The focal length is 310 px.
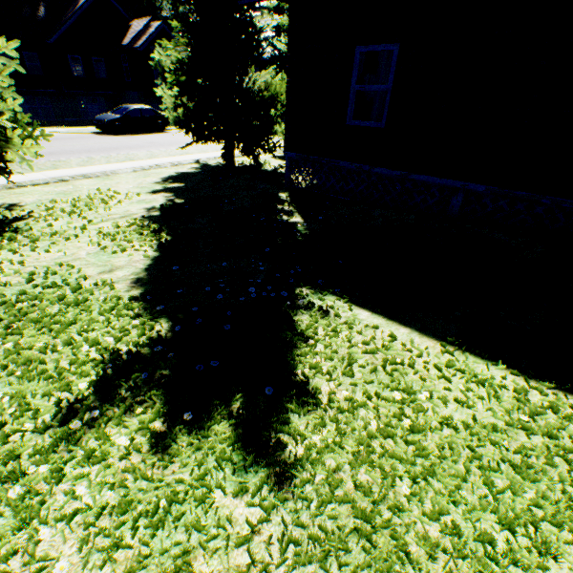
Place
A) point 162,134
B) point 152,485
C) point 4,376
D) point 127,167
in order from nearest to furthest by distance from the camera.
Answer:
point 152,485, point 4,376, point 127,167, point 162,134

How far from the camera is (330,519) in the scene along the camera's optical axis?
7.15 feet

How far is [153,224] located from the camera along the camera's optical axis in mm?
6486

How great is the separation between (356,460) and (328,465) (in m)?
0.26

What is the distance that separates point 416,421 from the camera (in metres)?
2.77

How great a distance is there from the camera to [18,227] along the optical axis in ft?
20.1

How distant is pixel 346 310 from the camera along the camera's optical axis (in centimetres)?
420

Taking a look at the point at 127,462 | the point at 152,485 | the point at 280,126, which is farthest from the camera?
the point at 280,126

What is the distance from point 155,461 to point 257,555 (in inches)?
39.6

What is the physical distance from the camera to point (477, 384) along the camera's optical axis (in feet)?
10.4

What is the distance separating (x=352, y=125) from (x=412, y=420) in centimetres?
716

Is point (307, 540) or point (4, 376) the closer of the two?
point (307, 540)

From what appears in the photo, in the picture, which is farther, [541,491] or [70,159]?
[70,159]

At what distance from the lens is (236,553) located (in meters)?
1.99

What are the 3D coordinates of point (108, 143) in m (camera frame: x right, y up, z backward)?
(-9.72, 7.80, -16.23)

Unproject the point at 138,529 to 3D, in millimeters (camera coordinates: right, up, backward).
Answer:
(-988, -1624, -2064)

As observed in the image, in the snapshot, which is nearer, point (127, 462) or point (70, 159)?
point (127, 462)

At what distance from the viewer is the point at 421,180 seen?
6999mm

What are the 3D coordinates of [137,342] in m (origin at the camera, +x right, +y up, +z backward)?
(-1.71, -0.64, -3.49)

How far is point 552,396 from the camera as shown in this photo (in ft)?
10.1

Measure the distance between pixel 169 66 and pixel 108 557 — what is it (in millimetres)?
12237

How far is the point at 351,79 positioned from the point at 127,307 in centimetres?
715

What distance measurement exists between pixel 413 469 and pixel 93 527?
2.34 metres
